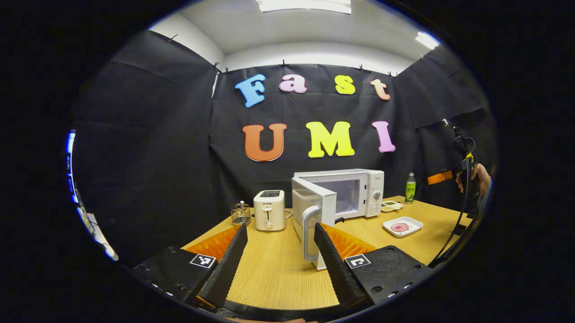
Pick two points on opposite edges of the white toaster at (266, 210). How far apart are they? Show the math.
Real size ≈ 11.1 cm
Edges: (254, 211), (284, 209)
Apparent size = √((284 − 254)² + (211 − 209)²) = 30 px
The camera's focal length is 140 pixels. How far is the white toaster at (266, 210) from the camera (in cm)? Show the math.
Depth = focal length × real size ÷ apparent size = 140 × 11.1 ÷ 30 = 51.8 cm
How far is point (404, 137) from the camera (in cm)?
88.0
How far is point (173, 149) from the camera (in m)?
0.598
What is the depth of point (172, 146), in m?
0.594
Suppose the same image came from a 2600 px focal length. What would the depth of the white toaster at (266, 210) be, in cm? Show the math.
Depth = focal length × real size ÷ apparent size = 2600 × 11.1 ÷ 30 = 962.0 cm
